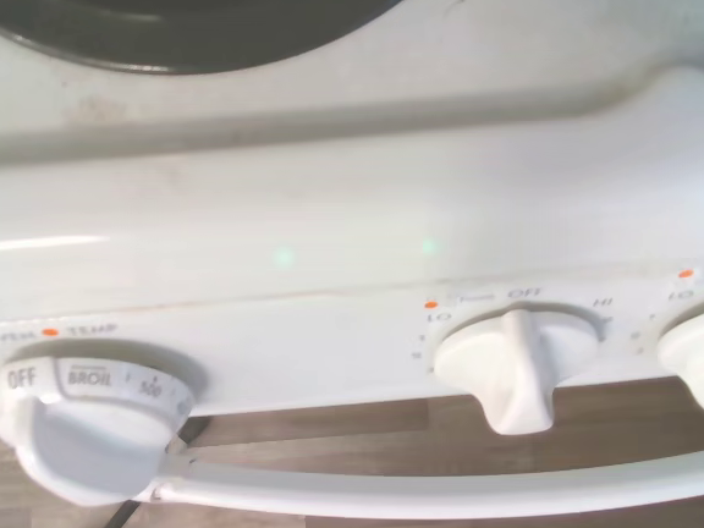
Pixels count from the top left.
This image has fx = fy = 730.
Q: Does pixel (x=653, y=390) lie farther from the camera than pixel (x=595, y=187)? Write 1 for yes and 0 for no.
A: 1
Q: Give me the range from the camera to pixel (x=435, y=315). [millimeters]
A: about 211 mm
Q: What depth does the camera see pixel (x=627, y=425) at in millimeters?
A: about 1093 mm
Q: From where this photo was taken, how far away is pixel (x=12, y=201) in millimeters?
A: about 173 mm
